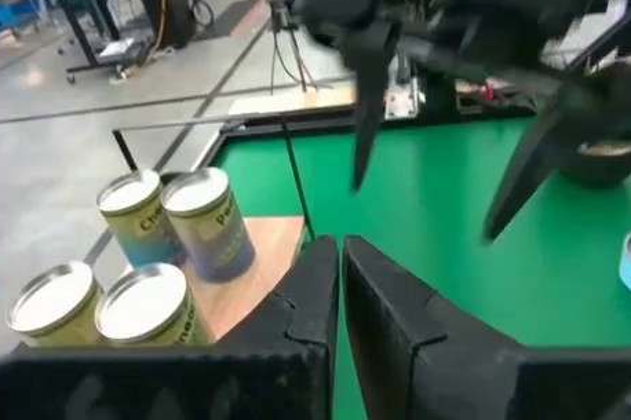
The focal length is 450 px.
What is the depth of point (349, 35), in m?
0.218
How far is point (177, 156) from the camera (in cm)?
260.6
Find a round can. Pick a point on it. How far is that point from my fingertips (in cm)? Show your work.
Where the fingertips would meet: at (340, 254), depth ≈ 11.0 cm
Round can: at (199, 200), depth ≈ 41.2 cm
Ahead = object depth - fingertip depth = 41.2 - 11.0 = 30.2 cm
Right of the fingertips ≈ -10.2 cm
Down from the fingertips ≈ 0.3 cm
Total distance = sqrt(ahead^2 + right^2 + down^2) = sqrt(30.2^2 + (-10.2)^2 + 0.3^2) = 31.9 cm
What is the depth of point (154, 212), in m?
0.448
